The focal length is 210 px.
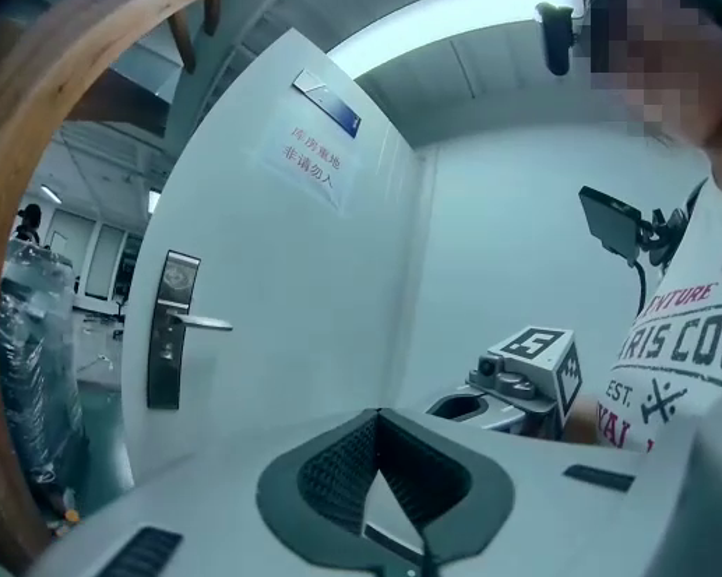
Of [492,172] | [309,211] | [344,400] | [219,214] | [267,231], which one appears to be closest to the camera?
[219,214]

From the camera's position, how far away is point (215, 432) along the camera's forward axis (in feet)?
1.341

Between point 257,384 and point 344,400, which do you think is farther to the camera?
point 344,400

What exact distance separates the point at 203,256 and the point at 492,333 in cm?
92.6

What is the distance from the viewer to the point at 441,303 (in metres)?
0.849

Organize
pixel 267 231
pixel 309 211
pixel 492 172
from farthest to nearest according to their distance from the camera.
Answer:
pixel 492 172, pixel 309 211, pixel 267 231

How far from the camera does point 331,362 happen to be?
682mm

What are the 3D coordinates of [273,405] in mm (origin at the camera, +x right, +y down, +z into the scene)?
(-257, 330, 528)

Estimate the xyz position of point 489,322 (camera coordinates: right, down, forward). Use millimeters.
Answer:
(490, 122, 715)

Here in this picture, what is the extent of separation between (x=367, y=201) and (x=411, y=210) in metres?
0.319

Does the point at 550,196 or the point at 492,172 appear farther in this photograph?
the point at 492,172

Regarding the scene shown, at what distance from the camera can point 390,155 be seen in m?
0.895

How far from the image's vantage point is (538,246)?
2.175 ft

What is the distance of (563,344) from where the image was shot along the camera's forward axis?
0.147m

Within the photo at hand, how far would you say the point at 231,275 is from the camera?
466mm

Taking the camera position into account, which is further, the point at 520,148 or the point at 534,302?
the point at 520,148

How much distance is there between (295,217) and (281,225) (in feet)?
0.172

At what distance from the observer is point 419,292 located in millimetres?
924

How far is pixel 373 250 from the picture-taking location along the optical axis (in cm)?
82.4

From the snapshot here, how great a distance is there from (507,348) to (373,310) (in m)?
0.645

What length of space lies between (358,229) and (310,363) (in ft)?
1.613

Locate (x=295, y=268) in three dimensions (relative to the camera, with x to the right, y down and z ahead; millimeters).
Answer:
(-186, -57, 589)

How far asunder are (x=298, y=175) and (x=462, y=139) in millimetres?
982
